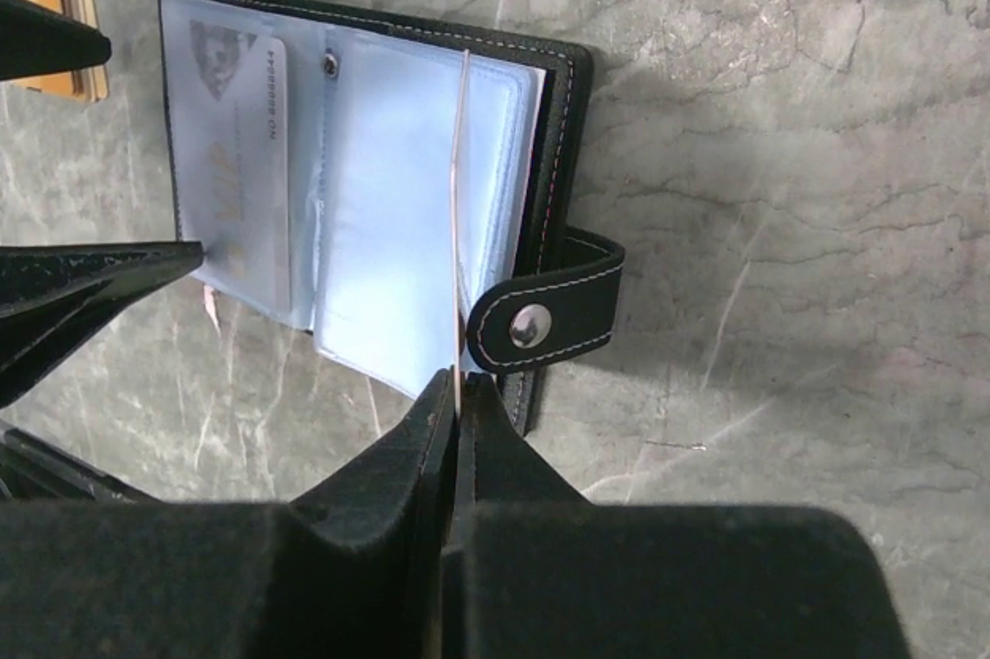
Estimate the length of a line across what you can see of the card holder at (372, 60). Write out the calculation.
Real size ≈ 9.9 cm
Opposite edges: (351, 366), (408, 18)
Apparent size = √((408 − 351)² + (366 − 18)²) = 353 px
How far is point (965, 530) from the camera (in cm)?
13.4
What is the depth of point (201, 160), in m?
0.221
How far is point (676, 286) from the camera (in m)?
0.155
